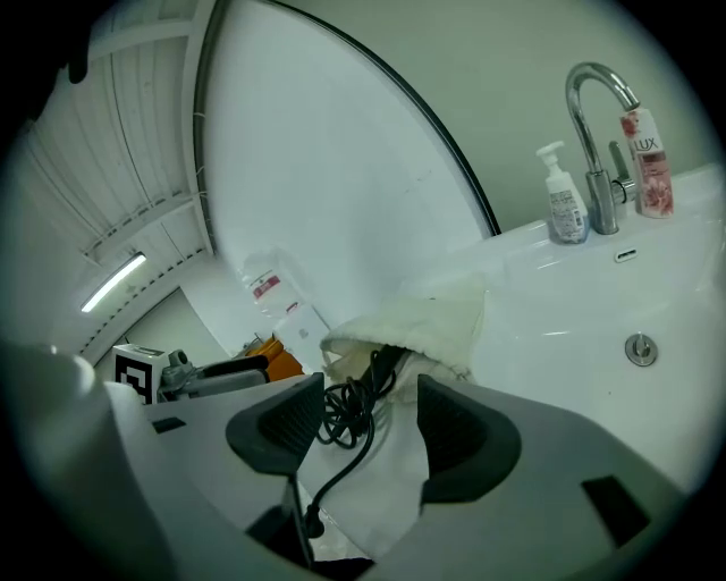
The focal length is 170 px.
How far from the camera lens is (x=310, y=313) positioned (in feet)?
3.803

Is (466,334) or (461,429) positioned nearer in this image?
(461,429)

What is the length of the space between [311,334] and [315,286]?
37.1cm

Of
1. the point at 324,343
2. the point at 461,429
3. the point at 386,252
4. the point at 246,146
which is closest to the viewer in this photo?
the point at 461,429

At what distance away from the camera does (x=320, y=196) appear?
1.893 ft

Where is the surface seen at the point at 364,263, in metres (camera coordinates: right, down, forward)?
(0.002, -0.100, 0.631)

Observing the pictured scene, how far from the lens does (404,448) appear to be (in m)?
0.135

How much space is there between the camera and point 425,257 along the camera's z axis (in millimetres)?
461

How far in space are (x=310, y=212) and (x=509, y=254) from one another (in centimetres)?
68.9

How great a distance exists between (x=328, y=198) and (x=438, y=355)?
1.953 ft

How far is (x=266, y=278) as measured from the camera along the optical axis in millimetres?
1064

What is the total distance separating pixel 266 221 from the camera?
0.941 meters

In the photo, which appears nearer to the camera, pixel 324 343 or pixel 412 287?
pixel 324 343

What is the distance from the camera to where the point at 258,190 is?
0.811 metres

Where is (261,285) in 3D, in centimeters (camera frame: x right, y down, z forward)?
(-68.9, -3.5, 105.1)

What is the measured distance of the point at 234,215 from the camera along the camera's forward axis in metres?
1.283

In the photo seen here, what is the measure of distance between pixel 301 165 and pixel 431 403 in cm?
76.2
